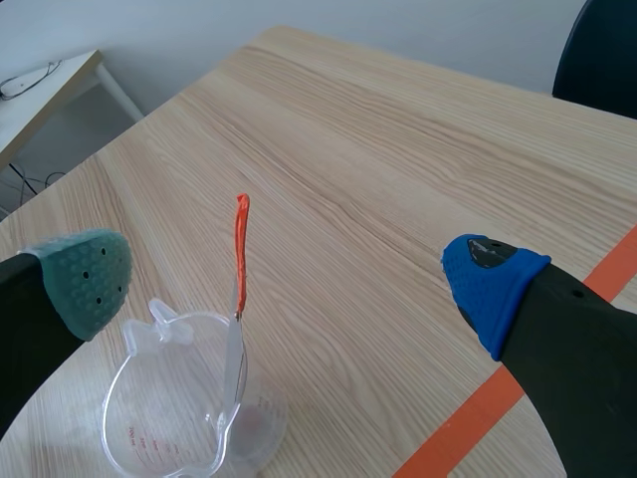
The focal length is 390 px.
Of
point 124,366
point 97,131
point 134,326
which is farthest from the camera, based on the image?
point 97,131

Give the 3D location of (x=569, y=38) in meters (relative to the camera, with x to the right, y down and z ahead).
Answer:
(0.266, -0.216, 0.417)

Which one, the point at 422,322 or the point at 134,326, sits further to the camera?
the point at 422,322

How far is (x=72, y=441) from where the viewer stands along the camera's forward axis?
0.324 m

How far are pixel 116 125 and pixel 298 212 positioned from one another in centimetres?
100.2

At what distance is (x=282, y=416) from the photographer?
27.7cm

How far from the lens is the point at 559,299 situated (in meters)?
0.075

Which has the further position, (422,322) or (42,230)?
(42,230)

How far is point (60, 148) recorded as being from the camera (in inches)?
47.99

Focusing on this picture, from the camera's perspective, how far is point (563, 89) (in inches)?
17.36

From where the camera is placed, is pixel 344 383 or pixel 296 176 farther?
pixel 296 176

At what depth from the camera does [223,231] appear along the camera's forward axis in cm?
41.8

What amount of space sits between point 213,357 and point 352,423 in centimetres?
10.9

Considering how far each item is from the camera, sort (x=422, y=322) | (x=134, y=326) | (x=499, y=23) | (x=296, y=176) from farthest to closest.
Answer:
(x=499, y=23)
(x=296, y=176)
(x=422, y=322)
(x=134, y=326)

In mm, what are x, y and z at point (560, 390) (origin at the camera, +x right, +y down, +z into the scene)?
(46, 30, 76)

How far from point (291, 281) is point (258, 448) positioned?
13.6 cm

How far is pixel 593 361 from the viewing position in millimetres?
67

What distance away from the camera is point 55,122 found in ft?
3.729

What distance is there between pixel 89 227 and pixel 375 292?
0.407 m

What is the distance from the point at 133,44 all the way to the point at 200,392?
0.990 m

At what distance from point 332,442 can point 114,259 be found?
21.0 cm

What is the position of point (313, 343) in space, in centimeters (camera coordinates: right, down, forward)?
(-0.9, 8.3, 30.4)

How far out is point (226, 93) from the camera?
0.607 metres
